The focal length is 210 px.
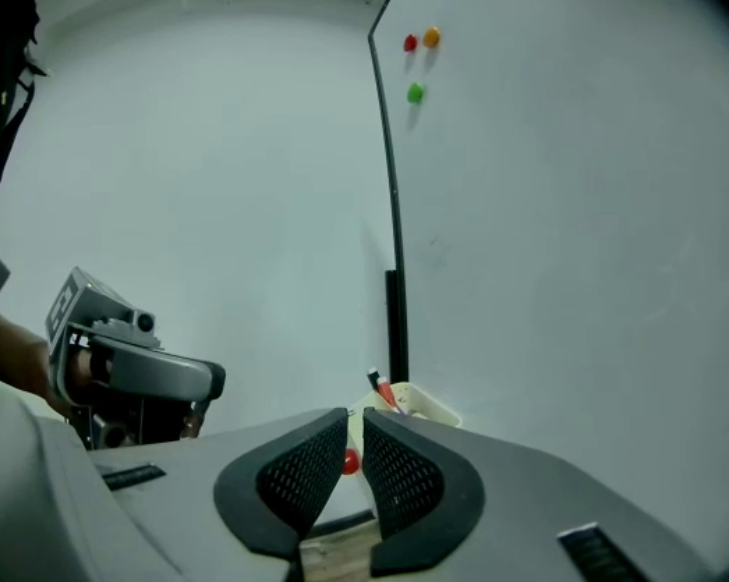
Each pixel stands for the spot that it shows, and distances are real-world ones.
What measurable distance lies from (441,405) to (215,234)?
75.2 cm

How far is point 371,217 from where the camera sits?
31.30 inches

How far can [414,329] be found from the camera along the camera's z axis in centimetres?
27.4

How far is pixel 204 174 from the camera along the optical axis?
22.64 inches

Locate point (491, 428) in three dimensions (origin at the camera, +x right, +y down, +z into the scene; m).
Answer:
(0.115, 0.122, 0.153)

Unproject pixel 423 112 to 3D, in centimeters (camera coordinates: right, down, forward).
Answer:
(7.5, -22.6, 21.8)

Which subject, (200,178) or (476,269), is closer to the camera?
(476,269)

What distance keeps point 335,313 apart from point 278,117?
0.82 metres

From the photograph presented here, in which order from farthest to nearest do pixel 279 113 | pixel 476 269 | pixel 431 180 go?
pixel 279 113 > pixel 431 180 > pixel 476 269

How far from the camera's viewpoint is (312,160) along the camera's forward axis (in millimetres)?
723

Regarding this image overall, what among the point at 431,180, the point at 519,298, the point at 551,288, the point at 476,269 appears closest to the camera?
the point at 551,288

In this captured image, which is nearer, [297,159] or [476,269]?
[476,269]

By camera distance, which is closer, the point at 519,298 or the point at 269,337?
the point at 519,298

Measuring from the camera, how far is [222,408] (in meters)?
0.55

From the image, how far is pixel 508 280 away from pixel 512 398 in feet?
0.31

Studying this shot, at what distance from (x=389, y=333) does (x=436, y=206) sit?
0.19 meters

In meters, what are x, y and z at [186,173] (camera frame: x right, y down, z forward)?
(-0.618, -0.421, 0.549)

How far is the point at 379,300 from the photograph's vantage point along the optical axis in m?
0.79

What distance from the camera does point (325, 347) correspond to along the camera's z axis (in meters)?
0.70

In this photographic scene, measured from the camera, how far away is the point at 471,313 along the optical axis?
0.601ft

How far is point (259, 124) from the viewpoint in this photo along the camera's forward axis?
0.65 metres

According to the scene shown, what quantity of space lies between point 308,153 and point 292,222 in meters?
0.29

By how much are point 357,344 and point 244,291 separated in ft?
1.40
